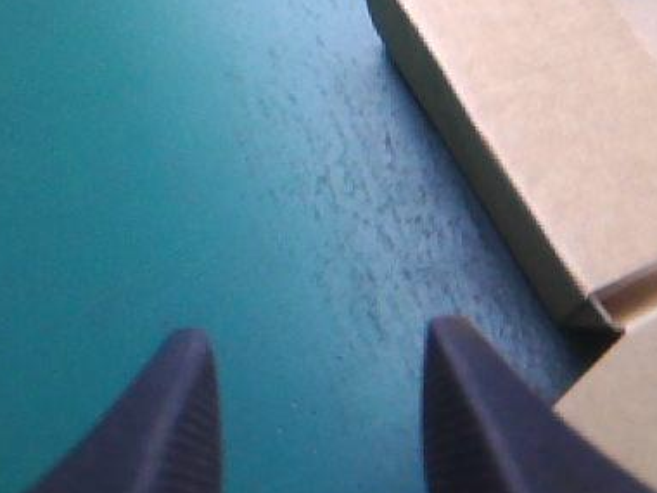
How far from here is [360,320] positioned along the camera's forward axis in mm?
419

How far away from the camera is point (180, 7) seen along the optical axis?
479 millimetres

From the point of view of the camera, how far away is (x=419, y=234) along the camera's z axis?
0.423 m

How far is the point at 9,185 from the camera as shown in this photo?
47.1cm

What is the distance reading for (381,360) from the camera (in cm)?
41.3

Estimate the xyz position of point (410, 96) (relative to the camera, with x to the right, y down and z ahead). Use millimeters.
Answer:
(43, -78, 441)

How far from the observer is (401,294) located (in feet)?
1.372

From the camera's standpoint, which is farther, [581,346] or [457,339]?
[581,346]

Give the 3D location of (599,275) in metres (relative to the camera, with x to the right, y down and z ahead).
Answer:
(0.098, 0.010, 0.317)

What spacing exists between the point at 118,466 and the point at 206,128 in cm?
38.6

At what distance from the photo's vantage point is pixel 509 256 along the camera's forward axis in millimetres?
413

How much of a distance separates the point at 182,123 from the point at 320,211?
0.094 metres

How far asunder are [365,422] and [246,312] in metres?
0.079

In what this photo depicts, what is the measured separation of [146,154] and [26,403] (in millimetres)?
141

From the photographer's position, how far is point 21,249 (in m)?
0.461

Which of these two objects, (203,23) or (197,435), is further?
(203,23)
